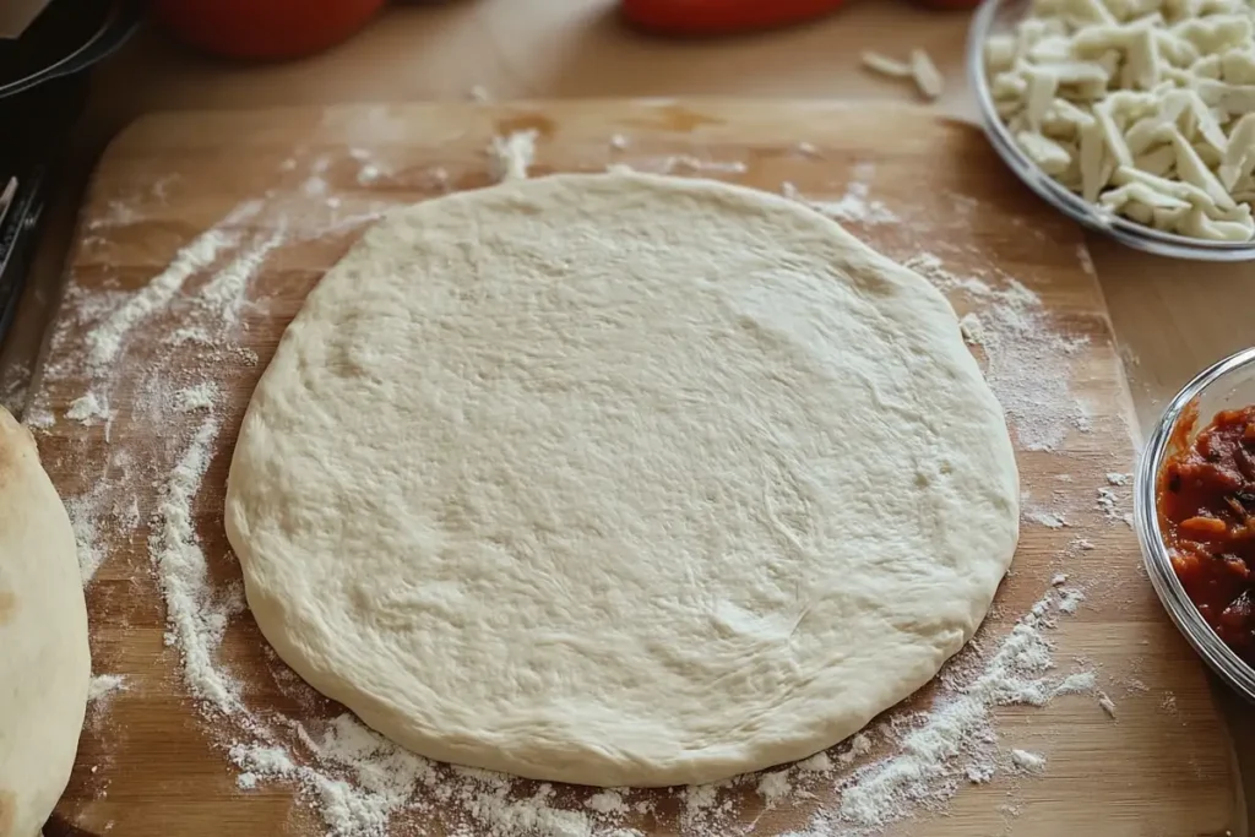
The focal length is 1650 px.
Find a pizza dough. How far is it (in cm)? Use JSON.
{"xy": [621, 482], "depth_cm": 62.1}
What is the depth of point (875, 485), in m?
0.624
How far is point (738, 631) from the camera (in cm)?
59.1
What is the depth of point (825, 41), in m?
0.833
